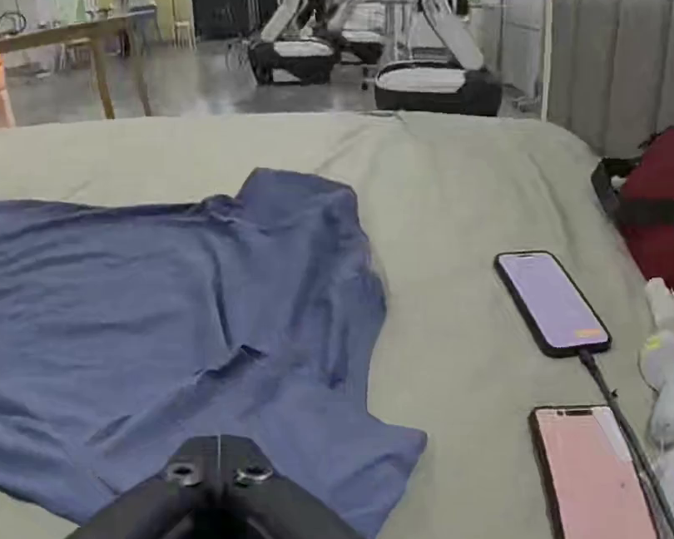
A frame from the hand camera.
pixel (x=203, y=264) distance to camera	50.5 cm.
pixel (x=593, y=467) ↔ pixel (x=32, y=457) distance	40.3 cm.
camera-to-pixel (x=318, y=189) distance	62.8 cm.
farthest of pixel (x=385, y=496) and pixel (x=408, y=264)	Pixel (x=408, y=264).
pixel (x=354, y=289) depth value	47.5 cm.
